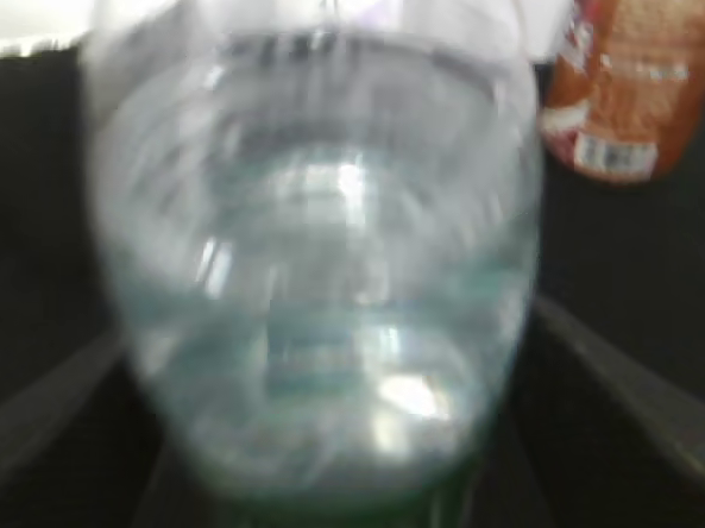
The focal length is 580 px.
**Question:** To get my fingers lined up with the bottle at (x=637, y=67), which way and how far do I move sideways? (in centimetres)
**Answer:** 9.8 centimeters to the right

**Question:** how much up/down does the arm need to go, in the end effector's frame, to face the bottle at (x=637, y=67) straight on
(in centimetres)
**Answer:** 4.0 centimeters up

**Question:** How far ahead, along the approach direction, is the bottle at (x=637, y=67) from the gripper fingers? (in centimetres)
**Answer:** 9.3 centimeters

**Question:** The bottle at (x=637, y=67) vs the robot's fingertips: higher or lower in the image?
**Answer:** higher

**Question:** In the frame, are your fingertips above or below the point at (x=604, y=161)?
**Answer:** below

